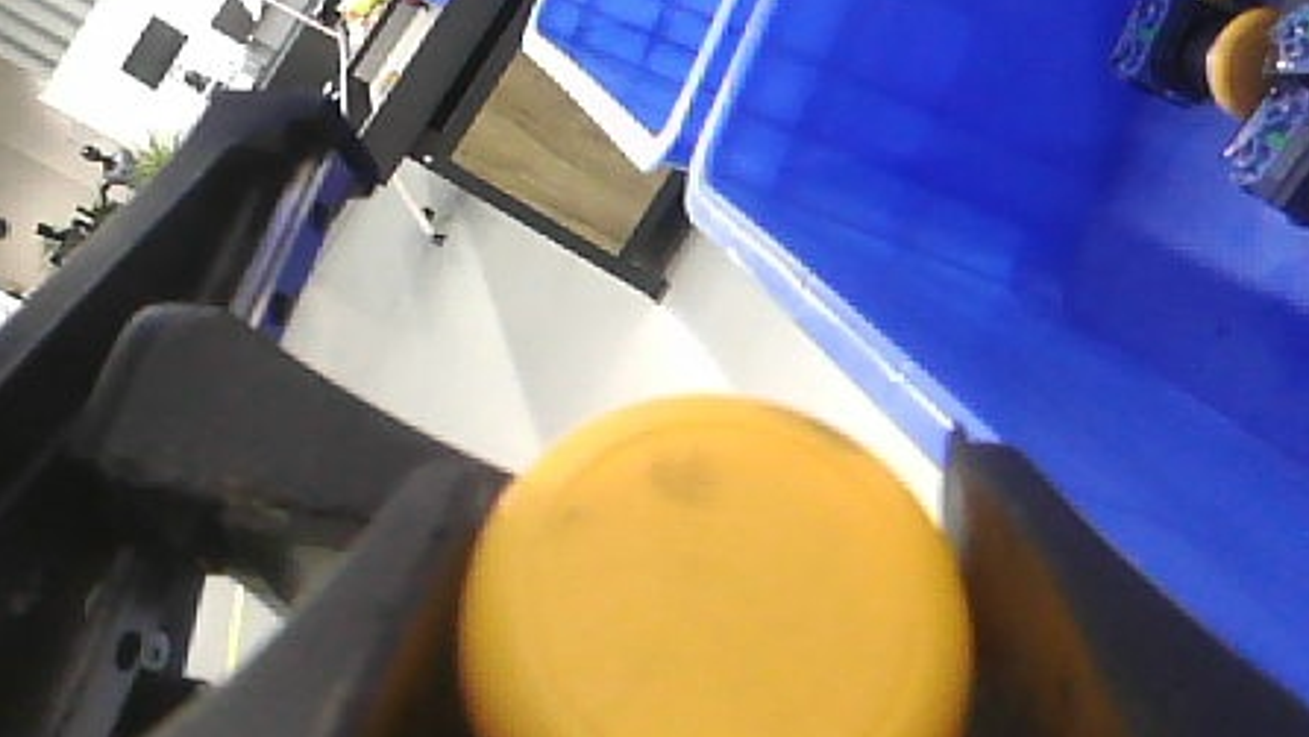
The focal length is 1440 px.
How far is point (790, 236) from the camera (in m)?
0.487
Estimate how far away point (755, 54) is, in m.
0.526
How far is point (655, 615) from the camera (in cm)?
9.5
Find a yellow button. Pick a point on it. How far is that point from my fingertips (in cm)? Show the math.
Where the fingertips would meet: pixel (726, 562), depth ≈ 11.7 cm
Yellow button: pixel (720, 632), depth ≈ 9.5 cm
Ahead = object depth - fingertip depth = 9.5 - 11.7 = -2.2 cm
Right of the fingertips ≈ -0.1 cm
Down from the fingertips ≈ -0.1 cm
Straight-line distance = √(ahead² + right² + down²) = √((-2.2)² + (-0.1)² + (-0.1)²) = 2.2 cm
